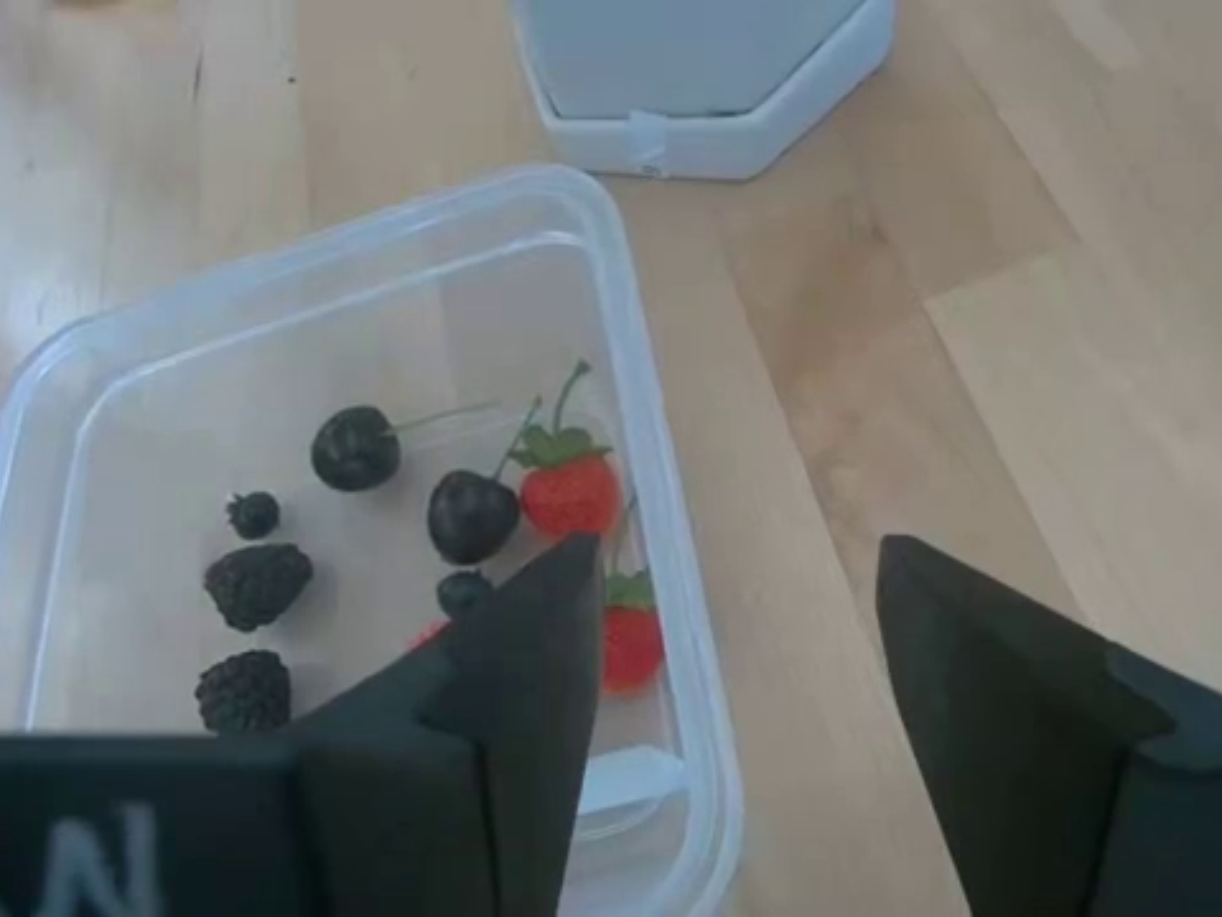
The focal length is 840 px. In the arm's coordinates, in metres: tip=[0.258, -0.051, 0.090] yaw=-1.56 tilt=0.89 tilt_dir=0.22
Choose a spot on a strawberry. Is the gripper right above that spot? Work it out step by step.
Strawberry: pixel (571, 482)
Spot straight below the gripper: (816, 738)
Offset right in the image ≈ -0.055 m
Offset up in the image ≈ 0.063 m
Image right, in the arm's axes = (cos(yaw), sin(yaw)) = (cos(-1.56), sin(-1.56)) = (0.011, -1.000)
Image up, in the arm's axes = (-sin(yaw), cos(yaw)) = (1.000, 0.011)
Move = offset right × image right + offset up × image up = -0.055 × (0.011, -1.000) + 0.063 × (1.000, 0.011) = (0.062, 0.056) m
Target = tip + move = (0.258, -0.051) + (0.062, 0.056) = (0.320, 0.005) m
Distance to move = √(0.062² + 0.056²) = 0.084 m
Lined up (within 0.02 m)? 0.084 ≥ 0.02, so no
